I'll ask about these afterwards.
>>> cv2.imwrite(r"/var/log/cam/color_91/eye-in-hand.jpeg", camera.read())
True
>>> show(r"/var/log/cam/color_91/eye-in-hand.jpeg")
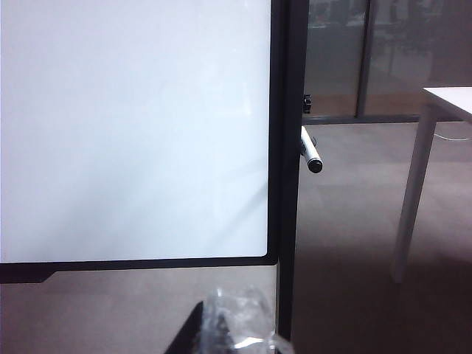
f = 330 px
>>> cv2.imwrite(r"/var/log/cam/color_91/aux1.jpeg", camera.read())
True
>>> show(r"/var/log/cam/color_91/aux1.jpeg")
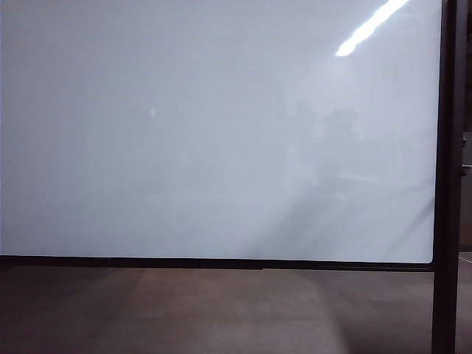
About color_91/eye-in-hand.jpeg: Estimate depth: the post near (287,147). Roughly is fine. Approximately 16 inches.
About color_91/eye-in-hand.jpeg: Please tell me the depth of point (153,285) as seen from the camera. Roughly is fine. Approximately 57 inches.
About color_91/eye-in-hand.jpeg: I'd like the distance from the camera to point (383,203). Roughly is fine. Approximately 77 inches.
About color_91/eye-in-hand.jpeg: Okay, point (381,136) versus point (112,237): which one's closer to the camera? Point (112,237).
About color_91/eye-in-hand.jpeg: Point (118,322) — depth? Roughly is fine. Approximately 50 inches.
